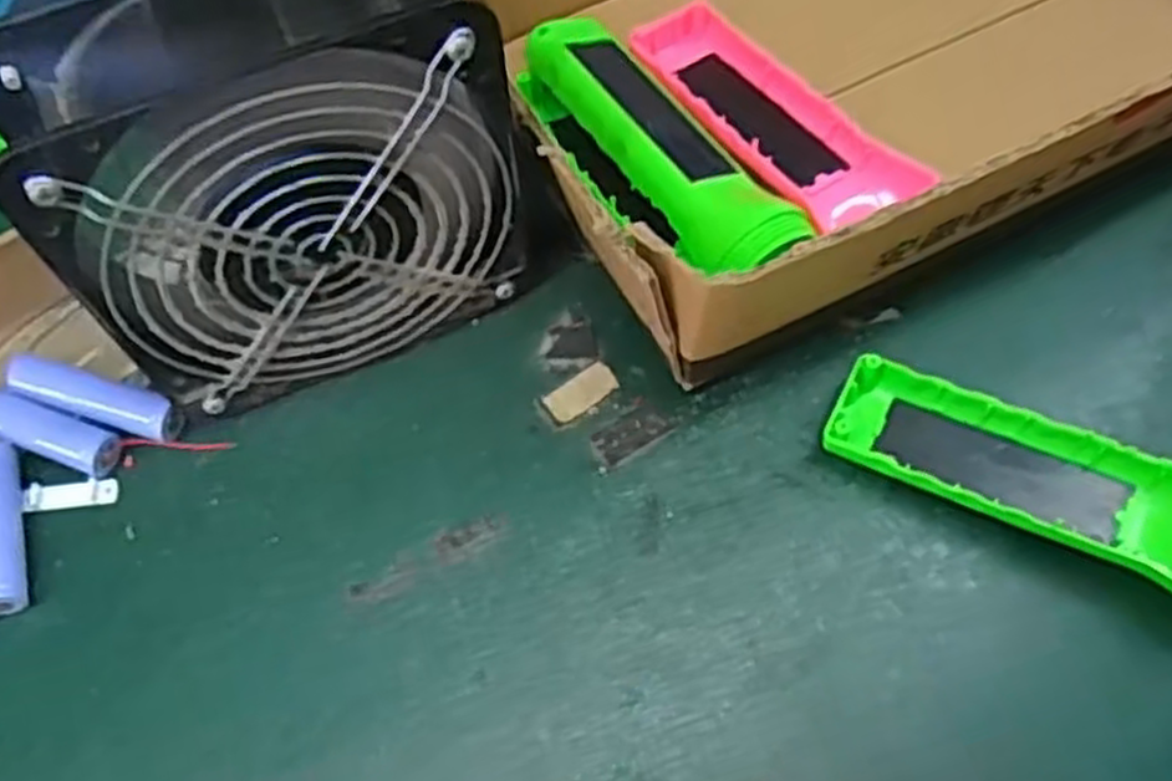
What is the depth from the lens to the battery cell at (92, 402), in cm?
38.0
